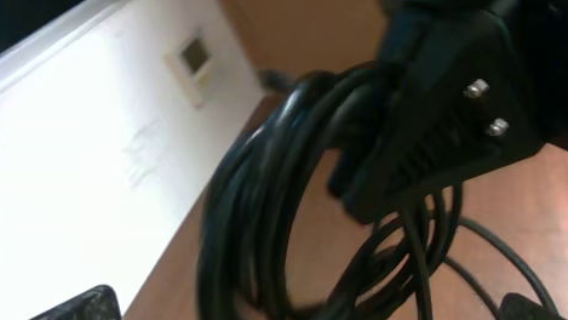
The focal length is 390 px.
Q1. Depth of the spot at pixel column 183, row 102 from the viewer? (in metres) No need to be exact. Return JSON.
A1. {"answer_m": 0.81}

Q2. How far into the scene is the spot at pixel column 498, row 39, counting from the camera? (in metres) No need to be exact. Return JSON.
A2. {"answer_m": 0.11}

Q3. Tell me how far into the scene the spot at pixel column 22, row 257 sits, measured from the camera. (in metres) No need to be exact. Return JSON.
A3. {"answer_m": 0.54}

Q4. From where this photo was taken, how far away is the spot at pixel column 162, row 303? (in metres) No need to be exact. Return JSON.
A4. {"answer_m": 0.65}

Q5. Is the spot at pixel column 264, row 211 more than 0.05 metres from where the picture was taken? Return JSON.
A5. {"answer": true}

